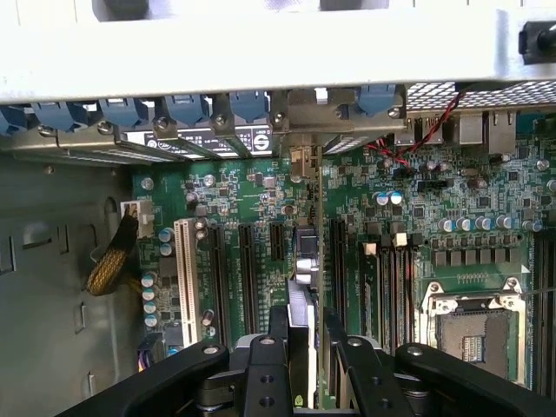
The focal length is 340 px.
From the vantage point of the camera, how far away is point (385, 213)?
0.765 ft

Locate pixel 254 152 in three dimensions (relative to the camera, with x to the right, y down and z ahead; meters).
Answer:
(-0.015, -0.038, 0.219)

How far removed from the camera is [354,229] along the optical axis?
0.768 feet

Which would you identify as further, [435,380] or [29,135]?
[29,135]

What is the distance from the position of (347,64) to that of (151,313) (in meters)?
0.211

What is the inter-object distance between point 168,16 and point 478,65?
0.226 meters

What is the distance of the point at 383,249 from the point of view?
22.3cm

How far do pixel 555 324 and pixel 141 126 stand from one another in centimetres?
29.3

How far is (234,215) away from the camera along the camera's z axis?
0.232 meters

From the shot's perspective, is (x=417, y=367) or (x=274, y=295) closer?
(x=417, y=367)

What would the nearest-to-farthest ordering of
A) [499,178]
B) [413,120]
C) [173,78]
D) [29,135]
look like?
1. [173,78]
2. [29,135]
3. [413,120]
4. [499,178]

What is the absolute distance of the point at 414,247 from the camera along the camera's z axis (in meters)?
0.220

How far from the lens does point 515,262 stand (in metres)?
0.236

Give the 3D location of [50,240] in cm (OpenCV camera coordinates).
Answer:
(-10.4, 1.3, 15.6)

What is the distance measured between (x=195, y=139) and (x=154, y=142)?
1.8cm

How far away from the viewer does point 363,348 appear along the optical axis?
0.335 feet

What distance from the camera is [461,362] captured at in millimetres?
94

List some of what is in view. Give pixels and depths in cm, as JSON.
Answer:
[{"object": "motherboard", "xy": [226, 191], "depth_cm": 23.0}, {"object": "gpu", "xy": [308, 261], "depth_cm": 14.9}]
